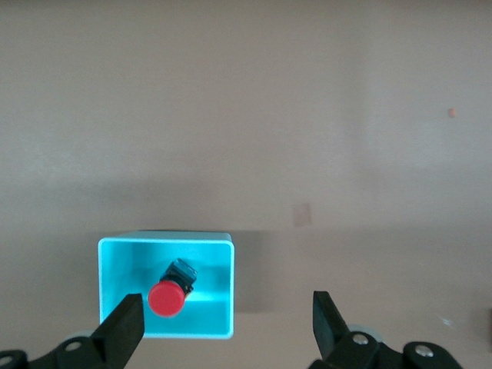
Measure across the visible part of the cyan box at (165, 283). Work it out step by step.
Physical span ≈ 15.9 cm
Opposite edges: (99, 283), (233, 285)
Span in pixels = √((233 − 99)² + (285 − 283)²) = 134 px
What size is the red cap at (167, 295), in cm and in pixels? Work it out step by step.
Physical span ≈ 3.7 cm
Opposite edges: (158, 315), (174, 283)
Span in pixels = √((174 − 158)² + (315 − 283)²) = 36 px
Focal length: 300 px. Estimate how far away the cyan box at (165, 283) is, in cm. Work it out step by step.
Distance = focal length × physical span ÷ span in pixels = 300 × 15.9 ÷ 134 = 35.6 cm
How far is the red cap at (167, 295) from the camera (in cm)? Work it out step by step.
Distance = focal length × physical span ÷ span in pixels = 300 × 3.7 ÷ 36 = 30.8 cm
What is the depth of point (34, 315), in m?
0.390
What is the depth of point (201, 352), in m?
0.396
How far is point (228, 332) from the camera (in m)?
0.322
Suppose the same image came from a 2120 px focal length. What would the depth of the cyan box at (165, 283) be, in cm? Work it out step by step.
Distance = focal length × physical span ÷ span in pixels = 2120 × 15.9 ÷ 134 = 251.6 cm
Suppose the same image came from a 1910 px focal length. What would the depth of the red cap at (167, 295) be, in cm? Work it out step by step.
Distance = focal length × physical span ÷ span in pixels = 1910 × 3.7 ÷ 36 = 196.3 cm
